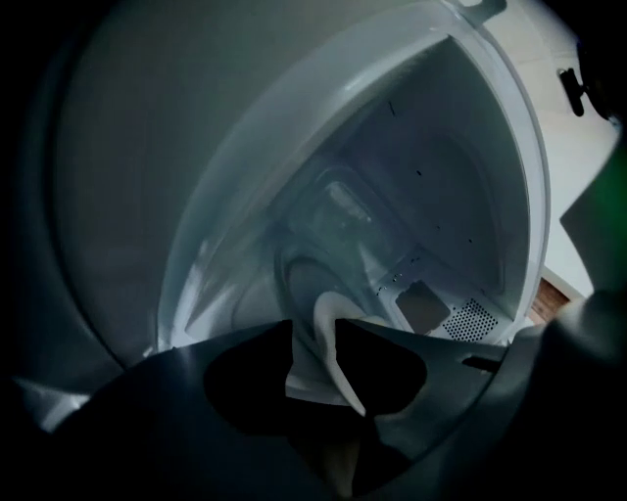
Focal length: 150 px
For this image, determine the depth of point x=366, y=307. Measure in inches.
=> About 10.9 in
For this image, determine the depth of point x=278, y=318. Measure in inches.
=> About 4.7 in
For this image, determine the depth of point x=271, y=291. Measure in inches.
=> About 5.3 in
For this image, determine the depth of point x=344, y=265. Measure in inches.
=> About 13.5 in
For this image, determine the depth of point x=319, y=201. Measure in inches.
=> About 11.3 in
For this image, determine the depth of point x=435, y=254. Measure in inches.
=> About 9.7 in
